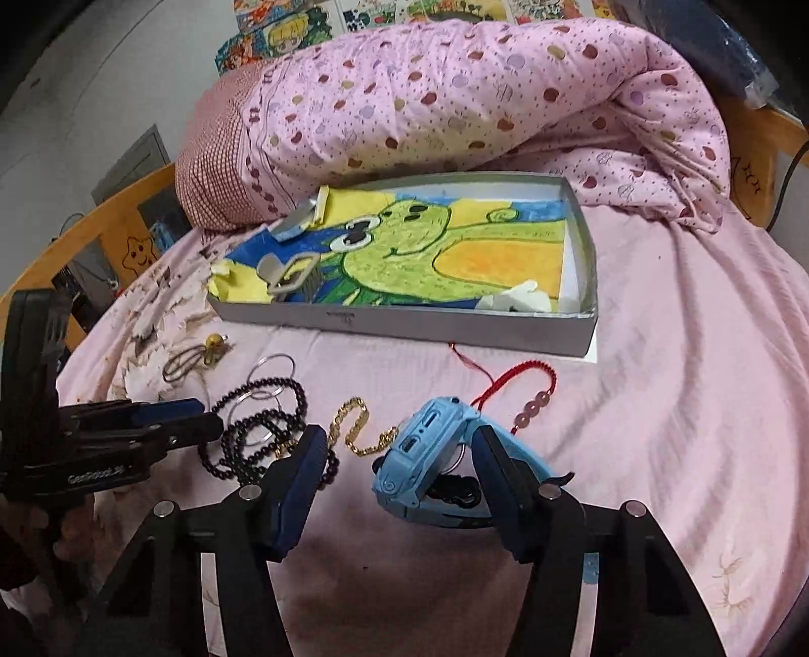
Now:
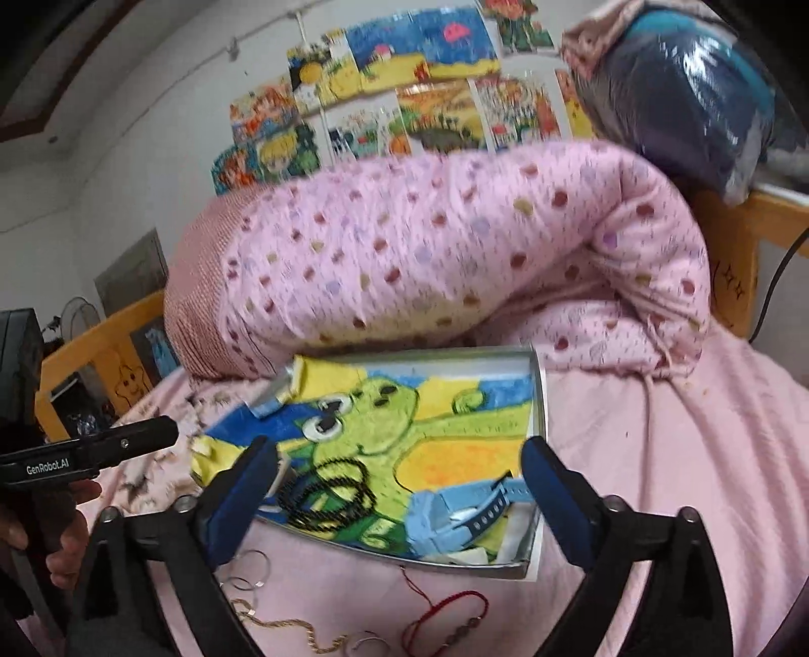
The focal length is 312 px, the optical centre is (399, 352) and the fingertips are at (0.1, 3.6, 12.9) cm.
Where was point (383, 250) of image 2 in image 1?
[419, 80]
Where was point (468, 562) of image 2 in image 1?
[531, 307]
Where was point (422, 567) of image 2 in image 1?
[477, 330]
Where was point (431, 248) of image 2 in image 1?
[468, 76]
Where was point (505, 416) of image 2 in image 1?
[541, 227]
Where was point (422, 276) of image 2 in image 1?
[459, 98]
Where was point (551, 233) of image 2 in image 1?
[583, 76]
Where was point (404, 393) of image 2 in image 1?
[435, 210]
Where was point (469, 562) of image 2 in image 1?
[533, 308]
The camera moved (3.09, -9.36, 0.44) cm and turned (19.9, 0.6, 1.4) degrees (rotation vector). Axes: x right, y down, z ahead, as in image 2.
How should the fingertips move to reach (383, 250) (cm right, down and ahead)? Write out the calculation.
Match in image 1: (419, 80)
Lens distortion: too large to triangulate
Depth ≈ 34.7 cm
Right of the camera ≈ -1.8 cm
Down from the camera ≈ -11.8 cm
Offset = (right, down, depth) - fingertips = (-1.8, -11.8, 34.7) - (0.1, 3.6, 12.9) = (-1.9, -15.4, 21.8) cm
Is that point where the fingertips would close? no
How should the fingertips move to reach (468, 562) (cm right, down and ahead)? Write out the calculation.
Match in image 1: (531, 307)
Lens distortion: too large to triangulate
Depth ≈ 15.3 cm
Right of the camera ≈ 4.2 cm
Down from the camera ≈ 12.6 cm
Offset = (right, down, depth) - fingertips = (4.2, 12.6, 15.3) - (0.1, 3.6, 12.9) = (4.1, 9.0, 2.4) cm
Is that point where the fingertips would close? no
